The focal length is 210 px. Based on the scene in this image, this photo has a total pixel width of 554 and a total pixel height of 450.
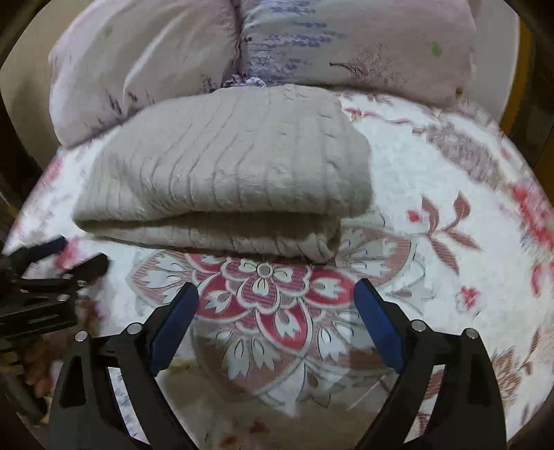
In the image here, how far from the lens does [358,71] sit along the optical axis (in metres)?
0.224

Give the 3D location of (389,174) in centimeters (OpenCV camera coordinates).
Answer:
(9.2, -4.1, 15.2)

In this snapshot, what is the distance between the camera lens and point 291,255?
115 mm

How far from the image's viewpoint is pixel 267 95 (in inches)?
6.24

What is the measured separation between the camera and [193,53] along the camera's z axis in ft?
0.688

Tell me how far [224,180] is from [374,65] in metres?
0.283

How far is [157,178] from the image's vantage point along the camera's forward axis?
0.106 meters

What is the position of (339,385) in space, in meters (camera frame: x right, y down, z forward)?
(0.032, 0.080, 0.081)

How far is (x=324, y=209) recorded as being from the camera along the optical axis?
3.58 inches

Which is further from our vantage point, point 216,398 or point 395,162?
point 395,162

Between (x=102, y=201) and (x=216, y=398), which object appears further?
(x=102, y=201)

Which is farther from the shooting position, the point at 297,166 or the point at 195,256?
the point at 195,256

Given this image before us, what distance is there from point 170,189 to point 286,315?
0.092m

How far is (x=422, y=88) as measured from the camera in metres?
0.218

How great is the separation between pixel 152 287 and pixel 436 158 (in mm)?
272

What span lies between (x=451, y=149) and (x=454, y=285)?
0.171 m

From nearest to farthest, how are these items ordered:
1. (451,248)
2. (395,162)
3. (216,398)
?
1. (216,398)
2. (451,248)
3. (395,162)

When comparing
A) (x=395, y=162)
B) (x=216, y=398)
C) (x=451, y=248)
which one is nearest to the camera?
(x=216, y=398)

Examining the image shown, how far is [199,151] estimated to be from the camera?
0.368 ft

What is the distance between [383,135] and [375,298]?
17.5 cm

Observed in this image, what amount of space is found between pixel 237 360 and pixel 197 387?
3.0cm

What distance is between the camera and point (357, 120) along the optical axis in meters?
0.204

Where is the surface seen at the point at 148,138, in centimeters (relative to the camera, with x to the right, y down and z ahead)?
(-10.1, -7.0, 13.7)
